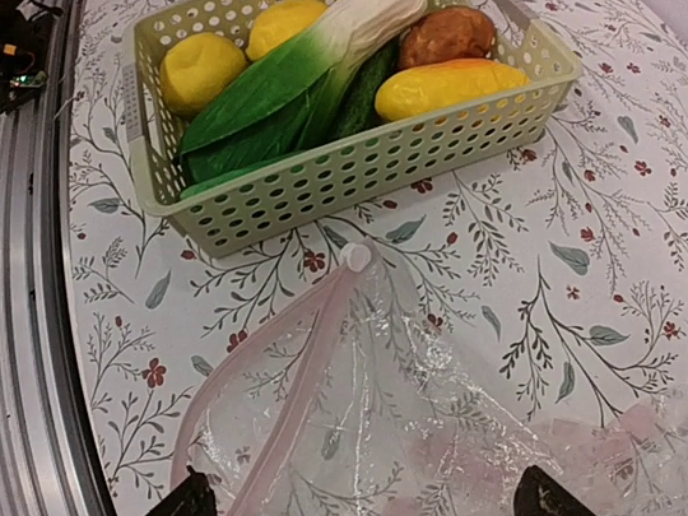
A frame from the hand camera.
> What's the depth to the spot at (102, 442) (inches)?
It's about 9.6 inches away.
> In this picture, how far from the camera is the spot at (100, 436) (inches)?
Roughly 9.6 inches.
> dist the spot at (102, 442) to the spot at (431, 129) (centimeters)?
The distance is about 29.1 centimeters.
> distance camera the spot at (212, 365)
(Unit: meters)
0.262 meters.
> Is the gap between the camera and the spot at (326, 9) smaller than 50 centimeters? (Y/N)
Y
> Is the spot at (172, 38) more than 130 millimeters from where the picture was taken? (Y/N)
Y
